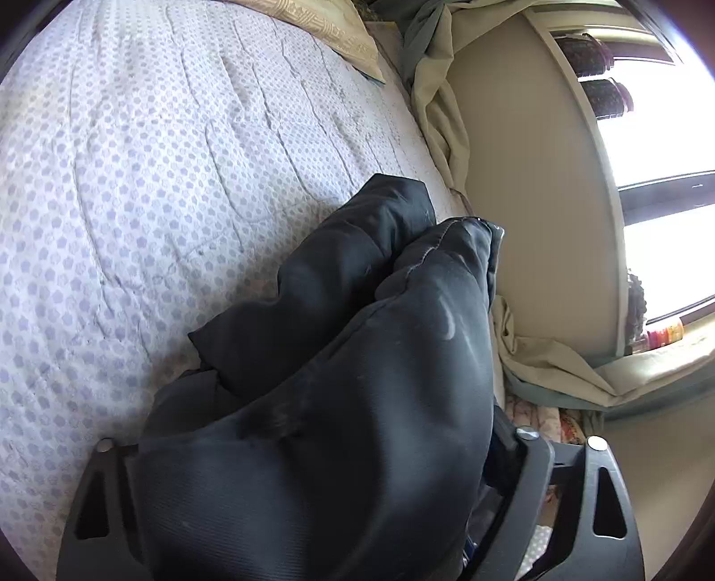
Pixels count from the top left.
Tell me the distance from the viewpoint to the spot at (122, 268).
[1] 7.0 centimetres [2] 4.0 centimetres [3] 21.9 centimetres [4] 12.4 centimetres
[1]
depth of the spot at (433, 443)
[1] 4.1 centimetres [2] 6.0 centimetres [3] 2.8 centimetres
[2]
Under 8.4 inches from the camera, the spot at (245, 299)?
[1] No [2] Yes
[2]
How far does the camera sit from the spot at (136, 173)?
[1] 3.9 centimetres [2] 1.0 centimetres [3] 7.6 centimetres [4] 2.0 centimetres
[3]
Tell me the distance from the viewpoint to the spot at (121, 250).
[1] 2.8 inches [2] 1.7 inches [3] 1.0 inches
[1]
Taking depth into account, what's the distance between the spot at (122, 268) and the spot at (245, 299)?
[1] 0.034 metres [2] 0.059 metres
[2]
